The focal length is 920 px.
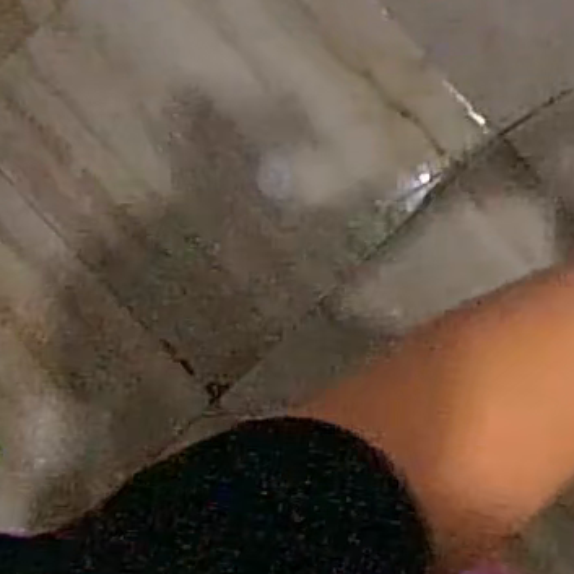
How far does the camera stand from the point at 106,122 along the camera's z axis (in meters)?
1.224

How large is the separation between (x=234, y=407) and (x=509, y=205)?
0.429 metres

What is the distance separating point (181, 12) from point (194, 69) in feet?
0.238

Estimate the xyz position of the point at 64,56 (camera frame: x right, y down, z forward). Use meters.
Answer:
(-0.285, -0.293, 1.187)

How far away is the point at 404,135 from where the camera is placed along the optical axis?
1.272 meters

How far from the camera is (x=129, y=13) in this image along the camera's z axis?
121.0cm

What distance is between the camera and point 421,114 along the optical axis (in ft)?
4.117

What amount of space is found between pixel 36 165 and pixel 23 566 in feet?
3.173

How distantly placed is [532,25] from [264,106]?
1.137ft

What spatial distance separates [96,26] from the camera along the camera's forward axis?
1.199 metres

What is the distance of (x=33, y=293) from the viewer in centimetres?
122.8

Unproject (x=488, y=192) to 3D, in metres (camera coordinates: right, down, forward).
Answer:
(0.253, -0.117, 1.214)

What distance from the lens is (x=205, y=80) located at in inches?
49.74

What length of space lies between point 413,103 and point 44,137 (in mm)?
481

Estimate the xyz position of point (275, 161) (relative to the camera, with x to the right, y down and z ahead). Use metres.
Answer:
(-0.018, -0.169, 1.284)

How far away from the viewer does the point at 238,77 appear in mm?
1269

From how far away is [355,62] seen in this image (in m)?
1.260

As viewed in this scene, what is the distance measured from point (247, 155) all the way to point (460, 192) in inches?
11.29
